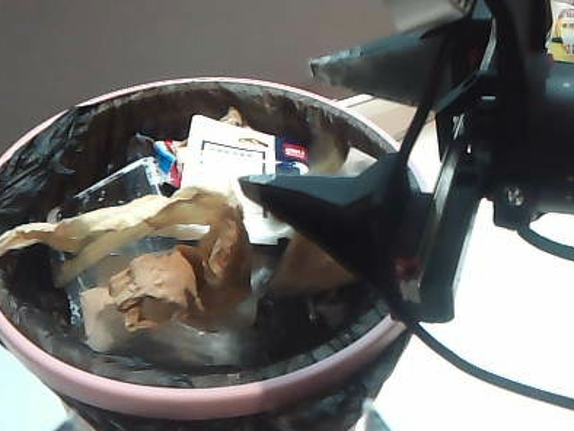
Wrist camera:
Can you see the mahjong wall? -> no
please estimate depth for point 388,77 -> 0.314 m
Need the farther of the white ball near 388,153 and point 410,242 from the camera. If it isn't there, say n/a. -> n/a
